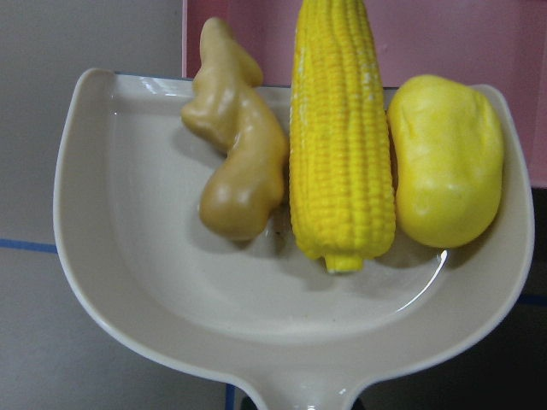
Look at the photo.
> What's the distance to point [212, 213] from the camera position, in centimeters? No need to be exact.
I'd say 20 centimeters.
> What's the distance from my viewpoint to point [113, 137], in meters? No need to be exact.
It's about 0.23 meters away.
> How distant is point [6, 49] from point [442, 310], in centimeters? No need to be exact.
Around 47 centimeters.
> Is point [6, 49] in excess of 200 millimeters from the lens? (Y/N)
Y
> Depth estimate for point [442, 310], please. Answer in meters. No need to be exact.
0.19 meters from the camera.
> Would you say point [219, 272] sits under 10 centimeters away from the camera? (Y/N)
N
